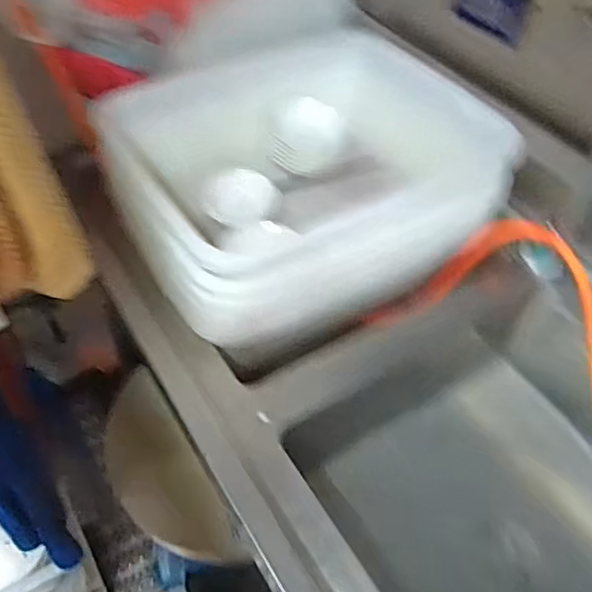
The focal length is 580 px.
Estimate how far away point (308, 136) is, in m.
0.954
